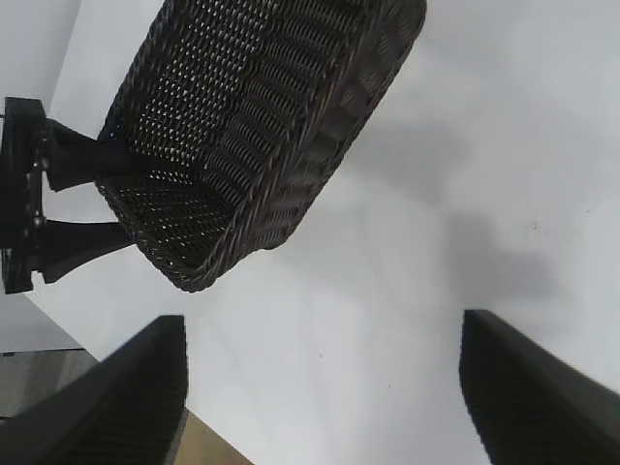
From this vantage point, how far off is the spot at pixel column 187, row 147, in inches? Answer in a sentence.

The spot at pixel column 187, row 147 sits 18.7 in from the camera.

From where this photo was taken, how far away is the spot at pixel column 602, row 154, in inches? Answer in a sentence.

In camera coordinates, the spot at pixel column 602, row 154 has a depth of 11.7 in.

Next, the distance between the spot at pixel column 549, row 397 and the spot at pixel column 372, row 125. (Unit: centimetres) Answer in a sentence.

The estimated distance from the spot at pixel column 372, row 125 to the spot at pixel column 549, row 397 is 33.2 cm.

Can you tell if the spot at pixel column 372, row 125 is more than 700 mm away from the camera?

no

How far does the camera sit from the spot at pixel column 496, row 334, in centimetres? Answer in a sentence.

In camera coordinates, the spot at pixel column 496, row 334 has a depth of 10.2 cm.

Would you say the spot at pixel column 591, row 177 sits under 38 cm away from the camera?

yes

